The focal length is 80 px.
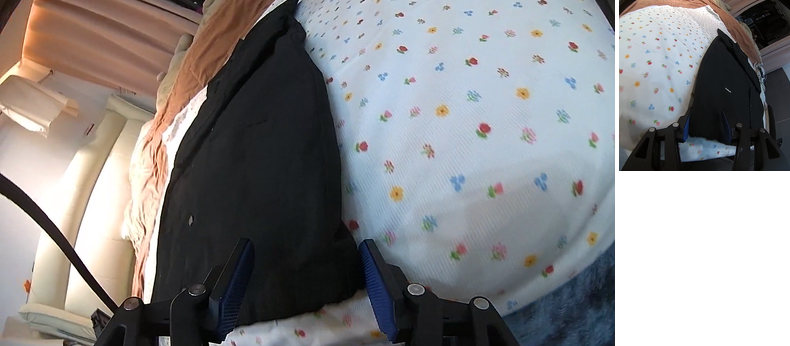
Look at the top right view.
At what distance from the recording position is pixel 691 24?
20.9 cm

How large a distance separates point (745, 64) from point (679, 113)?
459 mm

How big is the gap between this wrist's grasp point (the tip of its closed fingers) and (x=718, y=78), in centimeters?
7.9

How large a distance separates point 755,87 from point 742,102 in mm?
286

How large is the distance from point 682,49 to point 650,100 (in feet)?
0.372

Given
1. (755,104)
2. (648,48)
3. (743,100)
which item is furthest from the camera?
(755,104)

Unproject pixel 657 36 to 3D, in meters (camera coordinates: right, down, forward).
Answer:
(-0.087, -0.092, 0.110)

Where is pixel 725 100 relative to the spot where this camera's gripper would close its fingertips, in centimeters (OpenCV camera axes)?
(4.2, -0.8, 3.7)

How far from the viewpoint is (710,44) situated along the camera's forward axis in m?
0.234

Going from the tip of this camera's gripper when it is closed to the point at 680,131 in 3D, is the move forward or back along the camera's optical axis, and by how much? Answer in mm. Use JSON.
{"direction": "back", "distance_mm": 61}

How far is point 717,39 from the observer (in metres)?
0.276

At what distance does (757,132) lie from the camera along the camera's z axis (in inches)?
2.36

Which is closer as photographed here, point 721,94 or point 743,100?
point 721,94

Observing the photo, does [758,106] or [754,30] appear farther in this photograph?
[754,30]

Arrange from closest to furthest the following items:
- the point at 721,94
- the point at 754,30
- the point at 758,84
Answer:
the point at 721,94 < the point at 758,84 < the point at 754,30

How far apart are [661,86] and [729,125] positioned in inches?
3.64

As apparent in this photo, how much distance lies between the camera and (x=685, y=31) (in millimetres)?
174

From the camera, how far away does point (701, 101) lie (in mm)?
120

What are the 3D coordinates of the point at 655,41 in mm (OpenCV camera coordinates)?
(-84, -75, 104)

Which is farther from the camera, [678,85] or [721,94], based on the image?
[721,94]

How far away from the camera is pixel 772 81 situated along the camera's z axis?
1.476 metres

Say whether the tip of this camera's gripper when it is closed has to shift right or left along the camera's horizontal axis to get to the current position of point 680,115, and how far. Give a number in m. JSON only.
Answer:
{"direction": "left", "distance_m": 0.034}

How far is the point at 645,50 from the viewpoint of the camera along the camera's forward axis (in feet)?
0.289

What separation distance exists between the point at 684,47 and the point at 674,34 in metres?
0.043

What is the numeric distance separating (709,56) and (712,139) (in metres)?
0.176

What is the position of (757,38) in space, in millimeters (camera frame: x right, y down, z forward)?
(1539, -1393, 1675)

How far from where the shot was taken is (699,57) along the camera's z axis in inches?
6.81
